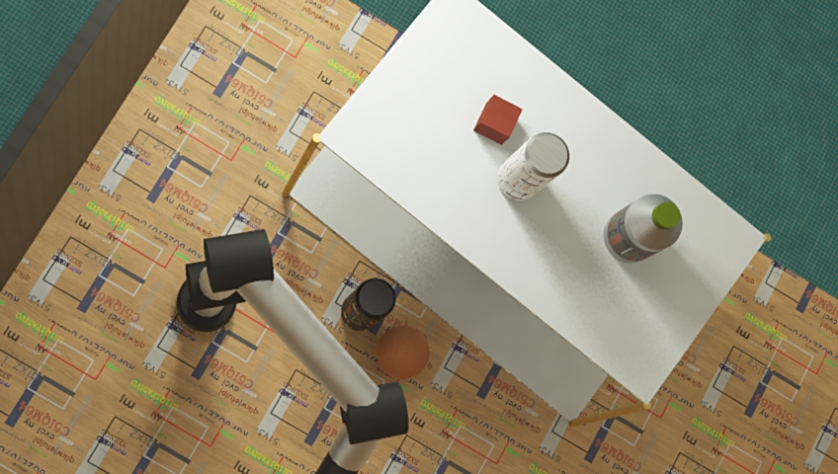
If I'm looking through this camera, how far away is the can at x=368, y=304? 2.07 metres
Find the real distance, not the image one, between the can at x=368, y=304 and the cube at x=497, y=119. 0.32 metres
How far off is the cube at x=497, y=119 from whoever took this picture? 1.92 metres
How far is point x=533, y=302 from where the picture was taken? 1.93 metres
